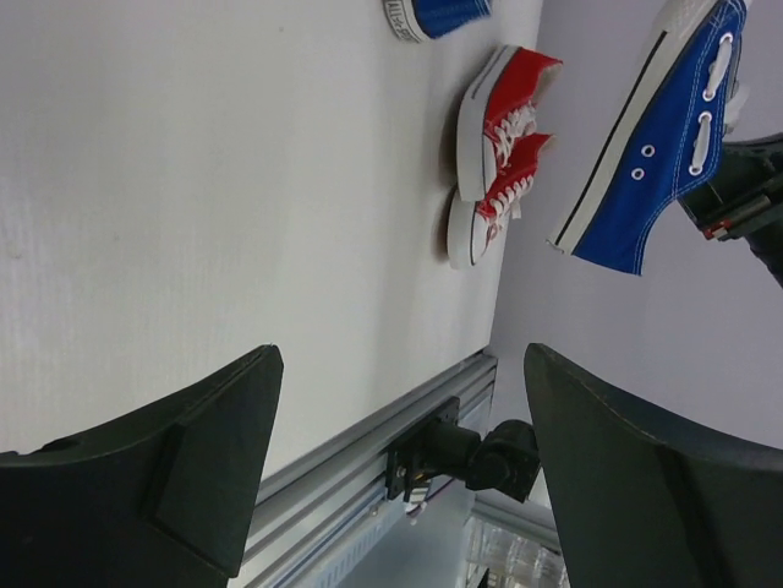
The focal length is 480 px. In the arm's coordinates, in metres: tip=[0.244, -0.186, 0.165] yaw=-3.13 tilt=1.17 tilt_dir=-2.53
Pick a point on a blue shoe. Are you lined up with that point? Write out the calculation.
Blue shoe: pixel (662, 147)
Spot straight below the gripper: (108, 289)
Error right in the image ≈ 0.291 m
Error up in the image ≈ 0.056 m
Image right, in the arm's axes = (cos(yaw), sin(yaw)) = (cos(-3.13), sin(-3.13)) = (-1.000, -0.012)
Image up, in the arm's axes = (-sin(yaw), cos(yaw)) = (0.012, -1.000)
Move = error right × image right + error up × image up = 0.291 × (-1.000, -0.012) + 0.056 × (0.012, -1.000) = (-0.290, -0.059) m
New position = tip + move = (0.244, -0.186) + (-0.290, -0.059) = (-0.046, -0.245) m
Distance to move = √((-0.290)² + (-0.059)²) = 0.296 m
Lined up (within 0.02 m)? 0.296 ≥ 0.02, so no
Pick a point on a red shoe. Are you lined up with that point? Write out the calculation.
Red shoe: pixel (502, 101)
Spot straight below the gripper: (108, 289)
Error right in the image ≈ 0.418 m
Error up in the image ≈ 0.098 m
Image right, in the arm's axes = (cos(yaw), sin(yaw)) = (cos(-3.13), sin(-3.13)) = (-1.000, -0.012)
Image up, in the arm's axes = (-sin(yaw), cos(yaw)) = (0.012, -1.000)
Move = error right × image right + error up × image up = 0.418 × (-1.000, -0.012) + 0.098 × (0.012, -1.000) = (-0.417, -0.103) m
New position = tip + move = (0.244, -0.186) + (-0.417, -0.103) = (-0.173, -0.289) m
Distance to move = √((-0.417)² + (-0.103)²) = 0.430 m
Lined up (within 0.02 m)? 0.430 ≥ 0.02, so no
